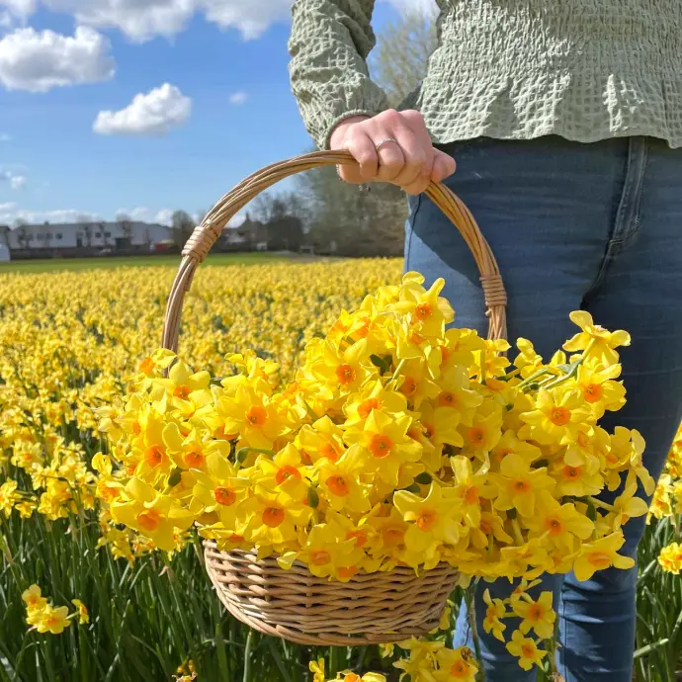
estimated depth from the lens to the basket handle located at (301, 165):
105.1 centimetres
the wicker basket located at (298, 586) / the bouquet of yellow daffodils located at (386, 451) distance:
15.3 centimetres
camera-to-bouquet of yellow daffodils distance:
83.0 centimetres
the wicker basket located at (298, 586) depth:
89.8 centimetres
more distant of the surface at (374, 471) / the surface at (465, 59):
the surface at (465, 59)
